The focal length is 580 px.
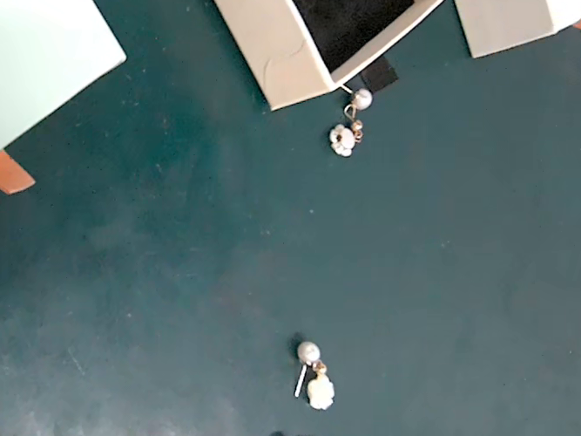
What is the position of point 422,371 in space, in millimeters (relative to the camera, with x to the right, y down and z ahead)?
(49, 59, 276)

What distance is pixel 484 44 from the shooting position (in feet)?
1.005

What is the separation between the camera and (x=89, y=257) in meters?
0.181

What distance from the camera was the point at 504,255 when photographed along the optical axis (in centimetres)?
31.5

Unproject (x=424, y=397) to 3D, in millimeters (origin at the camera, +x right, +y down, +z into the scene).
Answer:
(50, 69, 276)

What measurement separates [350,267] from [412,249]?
3.5cm

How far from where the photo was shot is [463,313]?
295 mm

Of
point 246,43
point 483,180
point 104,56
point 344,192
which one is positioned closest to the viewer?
point 104,56

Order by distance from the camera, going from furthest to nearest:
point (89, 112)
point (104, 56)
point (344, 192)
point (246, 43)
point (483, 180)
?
1. point (483, 180)
2. point (344, 192)
3. point (246, 43)
4. point (89, 112)
5. point (104, 56)

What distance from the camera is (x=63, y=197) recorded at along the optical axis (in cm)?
17.6

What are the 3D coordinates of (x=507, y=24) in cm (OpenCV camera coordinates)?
(8.6, -7.8, 29.7)

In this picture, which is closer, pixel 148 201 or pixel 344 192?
pixel 148 201

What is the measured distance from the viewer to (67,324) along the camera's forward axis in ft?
0.575

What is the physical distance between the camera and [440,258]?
0.288m

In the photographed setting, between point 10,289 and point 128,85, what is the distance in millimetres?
77

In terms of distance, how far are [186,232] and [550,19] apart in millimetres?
175

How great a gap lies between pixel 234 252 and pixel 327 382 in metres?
0.060

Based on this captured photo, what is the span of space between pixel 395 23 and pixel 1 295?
173 millimetres

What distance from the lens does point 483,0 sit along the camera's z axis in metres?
0.299

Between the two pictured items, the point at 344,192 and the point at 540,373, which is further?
the point at 540,373

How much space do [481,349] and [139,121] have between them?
185 mm

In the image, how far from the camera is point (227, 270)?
21.7cm

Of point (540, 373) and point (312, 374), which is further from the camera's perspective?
point (540, 373)
